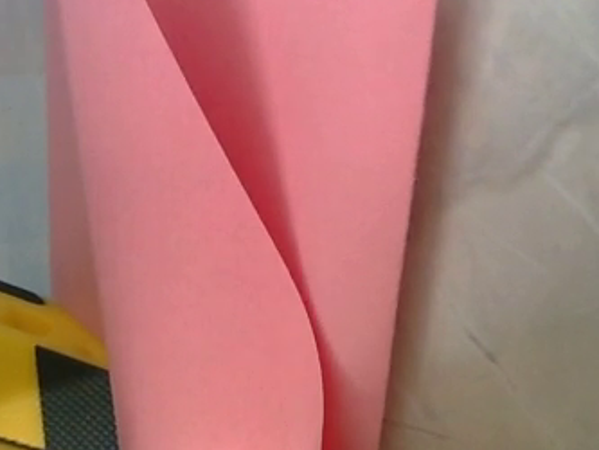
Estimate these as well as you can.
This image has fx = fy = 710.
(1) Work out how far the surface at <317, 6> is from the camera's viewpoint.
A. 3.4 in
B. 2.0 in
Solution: A
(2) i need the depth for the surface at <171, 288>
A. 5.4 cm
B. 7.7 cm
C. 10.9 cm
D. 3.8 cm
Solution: C
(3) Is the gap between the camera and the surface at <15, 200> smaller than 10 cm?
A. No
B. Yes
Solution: A
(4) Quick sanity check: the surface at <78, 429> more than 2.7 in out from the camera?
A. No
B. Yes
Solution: B
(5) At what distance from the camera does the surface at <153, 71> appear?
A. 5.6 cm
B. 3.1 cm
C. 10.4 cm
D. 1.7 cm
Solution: C
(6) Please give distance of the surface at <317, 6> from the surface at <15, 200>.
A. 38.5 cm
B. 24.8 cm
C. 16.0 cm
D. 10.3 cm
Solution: D
